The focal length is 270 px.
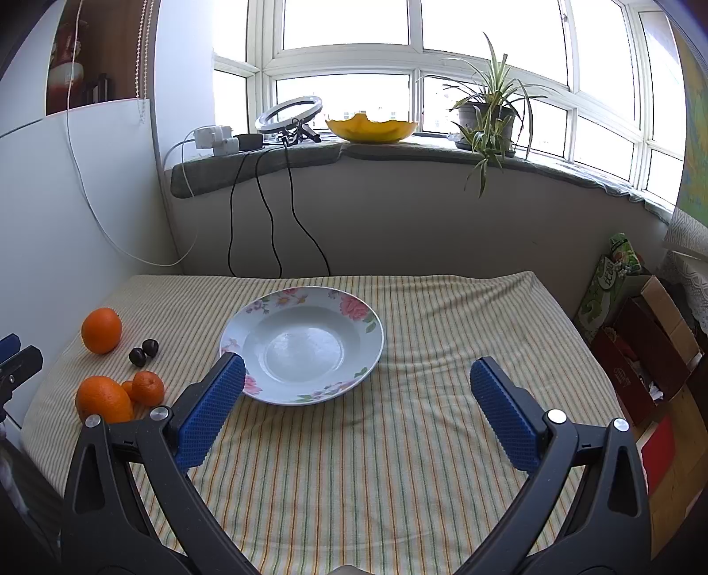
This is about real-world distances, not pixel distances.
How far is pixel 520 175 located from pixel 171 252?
0.871m

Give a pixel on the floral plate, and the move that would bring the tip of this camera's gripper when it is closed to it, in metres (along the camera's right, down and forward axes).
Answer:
(305,301), offset (-0.065, -0.008, 0.221)

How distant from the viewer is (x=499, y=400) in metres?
0.077

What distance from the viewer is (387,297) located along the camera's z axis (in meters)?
0.392

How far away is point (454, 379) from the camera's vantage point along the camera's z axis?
0.860ft

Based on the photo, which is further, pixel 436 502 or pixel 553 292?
pixel 553 292

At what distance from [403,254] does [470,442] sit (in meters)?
0.445

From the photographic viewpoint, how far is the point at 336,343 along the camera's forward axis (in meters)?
0.310

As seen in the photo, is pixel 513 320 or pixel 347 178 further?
pixel 347 178

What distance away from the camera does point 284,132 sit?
29.16 inches

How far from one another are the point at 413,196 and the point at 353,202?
0.122 meters

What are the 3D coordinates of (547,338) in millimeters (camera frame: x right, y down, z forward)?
(255, 78, 290)

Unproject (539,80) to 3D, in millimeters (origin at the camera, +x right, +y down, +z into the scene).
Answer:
(939, -1018, 856)

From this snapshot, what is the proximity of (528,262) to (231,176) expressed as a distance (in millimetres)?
721

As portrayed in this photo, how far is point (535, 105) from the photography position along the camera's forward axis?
0.964 metres

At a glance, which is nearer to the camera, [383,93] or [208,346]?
[208,346]

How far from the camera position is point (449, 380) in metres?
0.262

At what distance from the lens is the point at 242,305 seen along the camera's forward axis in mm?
381
